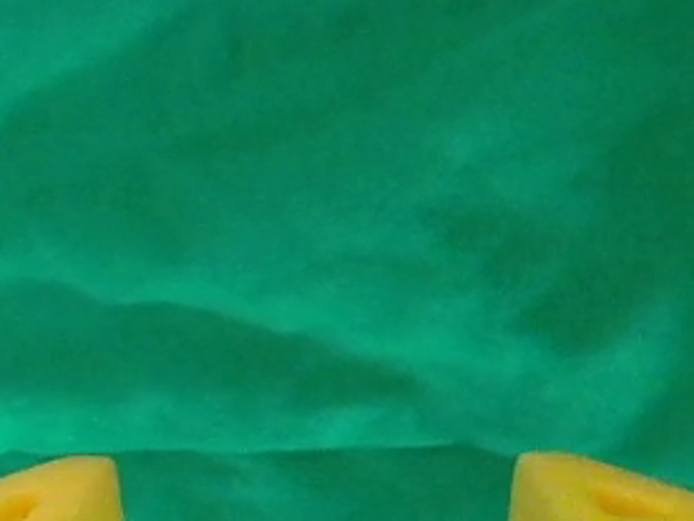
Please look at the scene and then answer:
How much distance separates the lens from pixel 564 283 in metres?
0.156

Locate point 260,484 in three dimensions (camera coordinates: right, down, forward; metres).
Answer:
(-0.016, 0.041, 0.190)

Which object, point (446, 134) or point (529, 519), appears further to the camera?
point (446, 134)

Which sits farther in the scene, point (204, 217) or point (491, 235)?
point (204, 217)

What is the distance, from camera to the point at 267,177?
0.176 metres

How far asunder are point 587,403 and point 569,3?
0.201ft

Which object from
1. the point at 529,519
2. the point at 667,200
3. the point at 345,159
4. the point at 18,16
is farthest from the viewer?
the point at 18,16

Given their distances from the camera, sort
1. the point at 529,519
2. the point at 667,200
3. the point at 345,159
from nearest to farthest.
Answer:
1. the point at 529,519
2. the point at 667,200
3. the point at 345,159

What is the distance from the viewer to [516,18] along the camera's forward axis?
0.151 metres

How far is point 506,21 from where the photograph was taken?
152mm

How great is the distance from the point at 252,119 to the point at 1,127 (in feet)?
0.193

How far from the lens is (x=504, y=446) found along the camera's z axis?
166 mm

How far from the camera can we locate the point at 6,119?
19.7 cm

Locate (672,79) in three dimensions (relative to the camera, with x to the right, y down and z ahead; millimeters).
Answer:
(47, -26, 144)

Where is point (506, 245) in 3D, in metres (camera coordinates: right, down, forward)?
(0.025, -0.003, 0.159)

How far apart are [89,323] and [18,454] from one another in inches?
1.52

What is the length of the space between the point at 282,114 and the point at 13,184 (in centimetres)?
6.4

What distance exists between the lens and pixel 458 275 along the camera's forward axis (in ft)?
0.534

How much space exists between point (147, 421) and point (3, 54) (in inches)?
3.10

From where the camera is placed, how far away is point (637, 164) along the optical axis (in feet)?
0.490

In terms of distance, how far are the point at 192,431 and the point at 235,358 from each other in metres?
0.018

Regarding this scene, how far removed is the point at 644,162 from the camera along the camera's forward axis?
149 mm

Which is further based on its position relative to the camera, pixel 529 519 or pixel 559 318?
pixel 559 318
